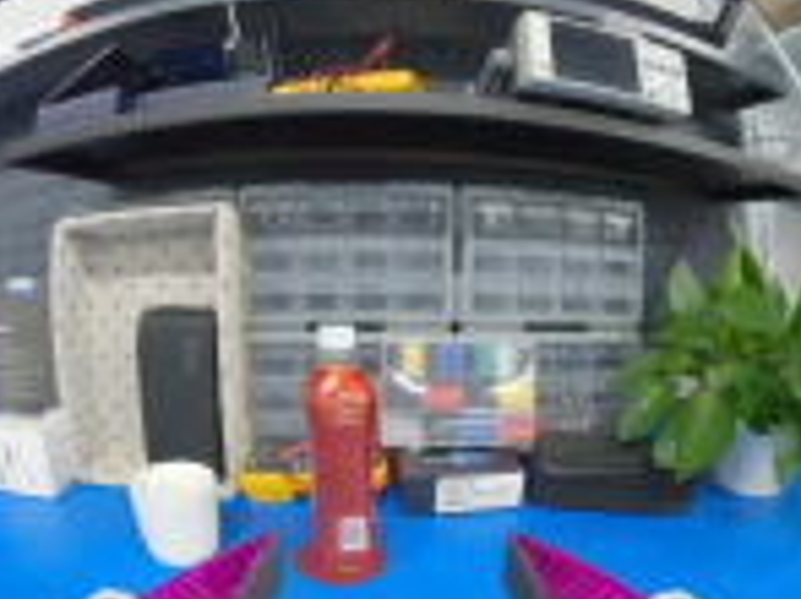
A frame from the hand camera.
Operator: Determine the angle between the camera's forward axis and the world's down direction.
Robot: 87 deg
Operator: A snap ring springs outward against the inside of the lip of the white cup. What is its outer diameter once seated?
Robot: 0.081 metres
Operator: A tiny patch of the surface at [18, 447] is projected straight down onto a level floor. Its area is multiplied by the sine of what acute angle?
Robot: 0 deg
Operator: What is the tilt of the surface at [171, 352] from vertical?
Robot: 0 deg
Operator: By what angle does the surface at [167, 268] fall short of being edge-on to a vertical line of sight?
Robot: 2 deg
